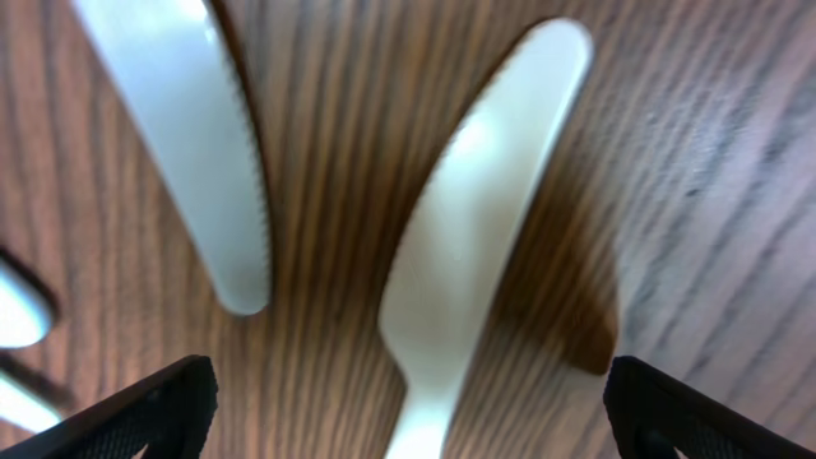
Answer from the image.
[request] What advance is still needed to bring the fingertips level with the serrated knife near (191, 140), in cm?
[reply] About 1.4 cm.
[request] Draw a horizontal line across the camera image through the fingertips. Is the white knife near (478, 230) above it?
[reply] Yes.
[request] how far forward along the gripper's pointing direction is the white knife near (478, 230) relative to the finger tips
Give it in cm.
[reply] About 0.8 cm.
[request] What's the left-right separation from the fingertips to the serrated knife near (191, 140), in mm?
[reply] Left 44 mm.
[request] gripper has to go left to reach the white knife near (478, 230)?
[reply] No.
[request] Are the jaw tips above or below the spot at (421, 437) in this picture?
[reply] Above.
